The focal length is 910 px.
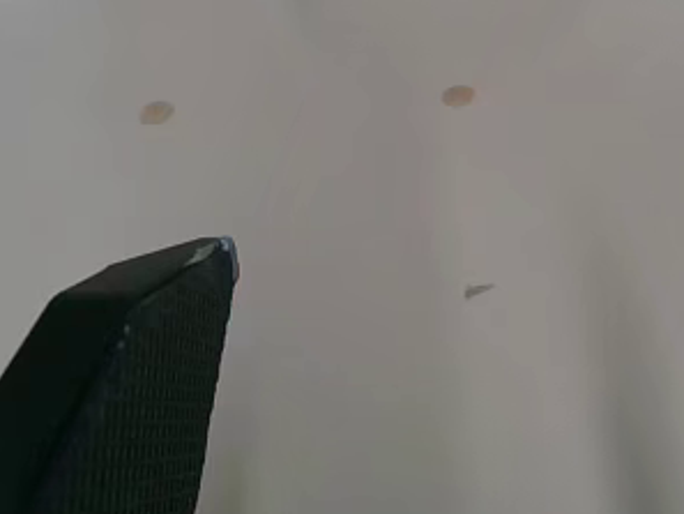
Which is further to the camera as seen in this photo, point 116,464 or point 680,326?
point 680,326

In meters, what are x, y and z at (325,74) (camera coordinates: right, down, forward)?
(-0.004, -0.054, 0.266)

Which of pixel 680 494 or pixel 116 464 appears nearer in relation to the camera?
pixel 116 464

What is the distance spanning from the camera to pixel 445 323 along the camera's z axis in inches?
8.25

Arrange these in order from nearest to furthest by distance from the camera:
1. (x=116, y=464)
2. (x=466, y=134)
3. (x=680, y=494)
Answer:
(x=116, y=464)
(x=680, y=494)
(x=466, y=134)

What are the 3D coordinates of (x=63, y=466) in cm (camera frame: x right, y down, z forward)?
(-1.9, 1.4, 6.6)

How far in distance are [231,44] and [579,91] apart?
10.6cm

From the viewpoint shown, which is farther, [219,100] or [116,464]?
[219,100]

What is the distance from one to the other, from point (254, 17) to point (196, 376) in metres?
0.211

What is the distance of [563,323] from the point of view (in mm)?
204

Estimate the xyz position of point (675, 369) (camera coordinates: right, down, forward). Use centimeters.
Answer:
(7.3, 2.5, 19.3)

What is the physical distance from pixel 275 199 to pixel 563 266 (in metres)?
0.077

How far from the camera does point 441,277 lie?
218 millimetres

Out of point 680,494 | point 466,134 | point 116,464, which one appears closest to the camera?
point 116,464

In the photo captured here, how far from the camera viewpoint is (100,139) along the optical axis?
10.34 inches

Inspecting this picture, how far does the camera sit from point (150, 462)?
81 mm

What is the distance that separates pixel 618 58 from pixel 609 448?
12.1 cm

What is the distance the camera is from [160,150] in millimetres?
256

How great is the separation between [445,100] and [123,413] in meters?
0.192

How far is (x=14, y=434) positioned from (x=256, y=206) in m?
0.173

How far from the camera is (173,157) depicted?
0.254 meters

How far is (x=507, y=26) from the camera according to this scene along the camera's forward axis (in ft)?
0.878

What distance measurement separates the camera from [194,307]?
3.69 inches
